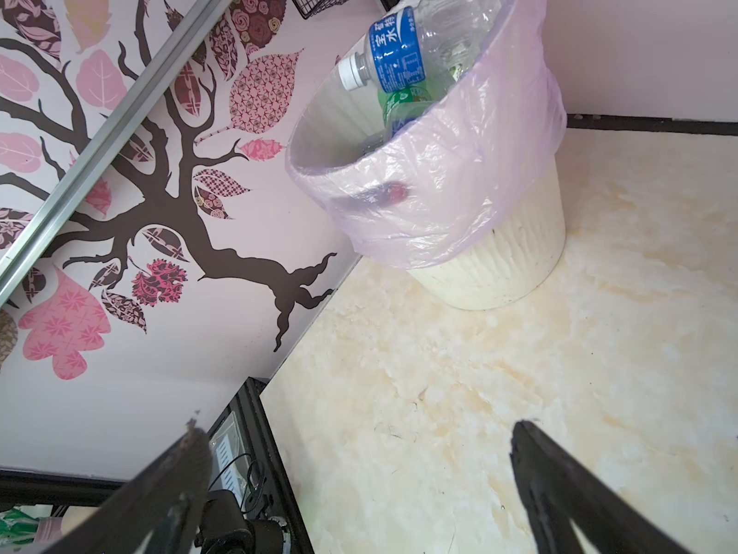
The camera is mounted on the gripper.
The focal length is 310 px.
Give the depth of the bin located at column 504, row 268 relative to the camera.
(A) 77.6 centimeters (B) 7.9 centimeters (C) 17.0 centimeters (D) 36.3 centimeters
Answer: (D)
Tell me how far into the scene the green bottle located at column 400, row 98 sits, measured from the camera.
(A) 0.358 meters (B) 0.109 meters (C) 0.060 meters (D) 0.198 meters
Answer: (A)
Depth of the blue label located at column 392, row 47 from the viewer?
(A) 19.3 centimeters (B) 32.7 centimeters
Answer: (B)
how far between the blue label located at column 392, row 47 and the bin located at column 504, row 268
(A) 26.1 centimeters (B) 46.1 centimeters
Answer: (A)
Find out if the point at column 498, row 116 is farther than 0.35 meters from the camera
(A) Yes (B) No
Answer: (B)
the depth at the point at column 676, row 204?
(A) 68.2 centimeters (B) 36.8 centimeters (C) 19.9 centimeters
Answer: (B)
